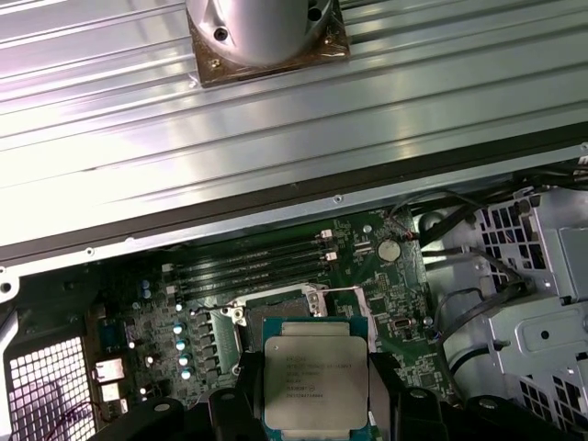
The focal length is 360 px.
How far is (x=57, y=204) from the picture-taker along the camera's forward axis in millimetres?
378

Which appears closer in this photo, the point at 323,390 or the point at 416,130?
the point at 323,390

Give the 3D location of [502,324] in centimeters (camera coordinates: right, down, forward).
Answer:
(14.6, 7.0, 25.3)

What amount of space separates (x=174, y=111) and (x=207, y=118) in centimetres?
3.6

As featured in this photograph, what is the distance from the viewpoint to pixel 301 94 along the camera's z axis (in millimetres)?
383

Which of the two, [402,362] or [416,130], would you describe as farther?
[416,130]

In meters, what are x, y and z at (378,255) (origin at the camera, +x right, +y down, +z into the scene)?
(0.078, 0.029, 0.338)

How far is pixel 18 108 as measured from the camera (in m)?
0.384

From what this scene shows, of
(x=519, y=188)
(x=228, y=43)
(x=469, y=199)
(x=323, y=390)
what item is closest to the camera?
(x=323, y=390)

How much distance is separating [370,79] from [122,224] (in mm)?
297

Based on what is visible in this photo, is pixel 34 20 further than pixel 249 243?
Yes

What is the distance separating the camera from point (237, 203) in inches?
7.74

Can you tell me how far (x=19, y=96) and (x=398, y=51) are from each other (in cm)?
40.7

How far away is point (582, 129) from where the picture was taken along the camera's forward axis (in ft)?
0.655

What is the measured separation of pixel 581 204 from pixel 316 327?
0.232 m

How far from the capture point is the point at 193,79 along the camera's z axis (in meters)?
0.387

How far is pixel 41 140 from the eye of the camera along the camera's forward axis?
38.2 centimetres

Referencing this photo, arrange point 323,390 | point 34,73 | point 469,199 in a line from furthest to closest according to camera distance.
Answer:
point 34,73, point 469,199, point 323,390

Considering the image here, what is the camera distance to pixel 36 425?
0.808ft

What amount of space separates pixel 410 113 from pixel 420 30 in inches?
3.63

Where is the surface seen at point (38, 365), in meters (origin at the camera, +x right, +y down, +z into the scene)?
(-0.180, 0.099, 0.253)

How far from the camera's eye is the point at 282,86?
0.384 meters

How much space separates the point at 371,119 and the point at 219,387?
30.2cm
